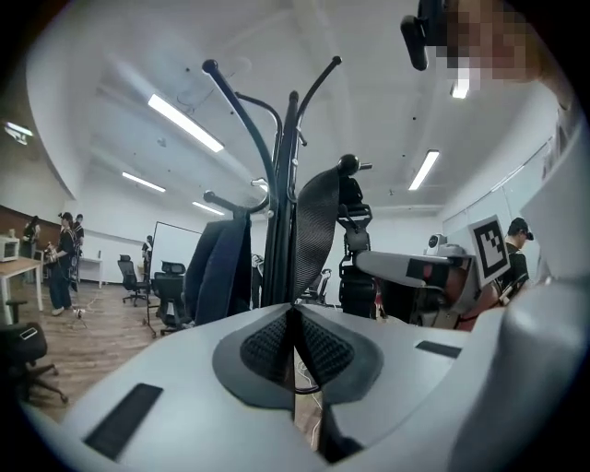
Question: Find the real distance, not the image one, between the spot at pixel (287, 259) and the spot at pixel (234, 263).
Answer: approximately 70 millimeters

Question: Find the real distance, not the image one, between the spot at pixel (238, 193) and the spot at pixel (187, 244).
Answer: approximately 2668 millimeters

Question: Find the real distance, not the image one, between the spot at pixel (216, 242) and the spot at pixel (265, 281).
Answer: approximately 85 millimeters

Question: The spot at pixel (216, 242) is less than 70 millimeters from camera, true?
Answer: no

Question: From the camera's point of view, how much farther is the spot at pixel (187, 244) than the spot at pixel (287, 259)?
Answer: approximately 2006 millimeters

